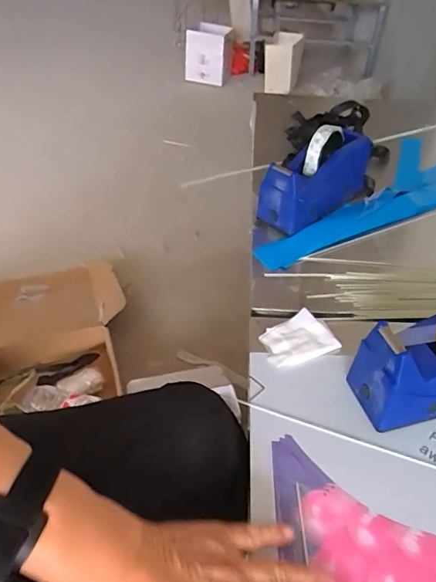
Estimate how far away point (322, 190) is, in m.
0.67
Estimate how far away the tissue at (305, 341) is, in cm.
52.2
